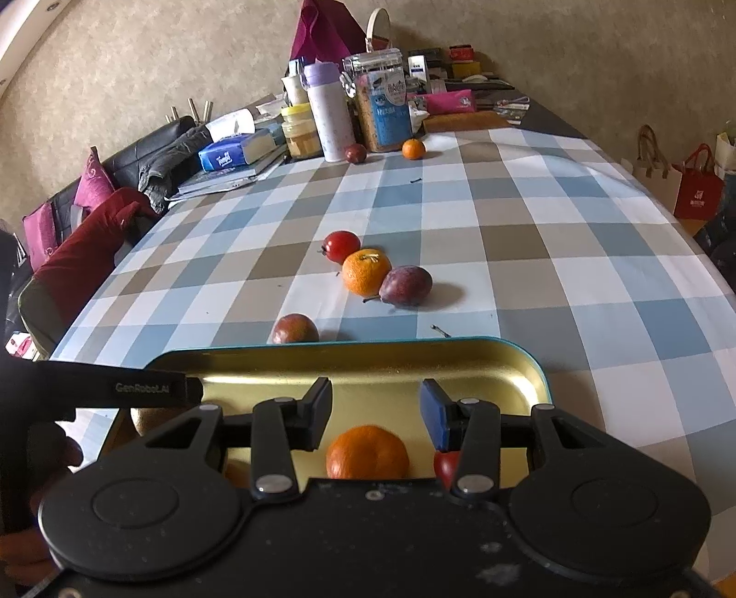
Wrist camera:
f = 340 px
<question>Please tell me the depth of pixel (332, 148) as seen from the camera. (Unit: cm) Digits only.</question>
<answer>57</answer>
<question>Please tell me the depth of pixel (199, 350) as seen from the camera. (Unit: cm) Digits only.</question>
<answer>24</answer>
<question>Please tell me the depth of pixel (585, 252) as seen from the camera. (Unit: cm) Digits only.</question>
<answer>29</answer>
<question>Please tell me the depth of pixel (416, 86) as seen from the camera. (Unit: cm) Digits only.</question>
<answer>73</answer>
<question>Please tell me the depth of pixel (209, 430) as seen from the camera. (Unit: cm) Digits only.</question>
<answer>7</answer>
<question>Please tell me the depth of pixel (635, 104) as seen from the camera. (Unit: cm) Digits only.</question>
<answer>118</answer>
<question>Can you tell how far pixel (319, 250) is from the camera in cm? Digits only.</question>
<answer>37</answer>
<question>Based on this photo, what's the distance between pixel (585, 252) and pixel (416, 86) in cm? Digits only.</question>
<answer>66</answer>
